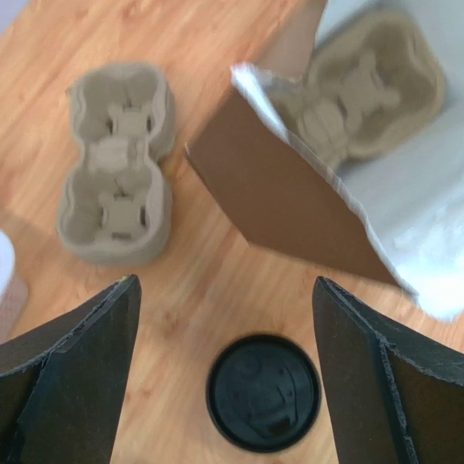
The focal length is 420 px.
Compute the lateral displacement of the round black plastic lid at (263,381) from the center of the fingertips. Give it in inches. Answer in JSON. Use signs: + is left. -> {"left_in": -1.1}
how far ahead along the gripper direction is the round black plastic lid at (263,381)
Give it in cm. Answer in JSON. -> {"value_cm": 3.6}
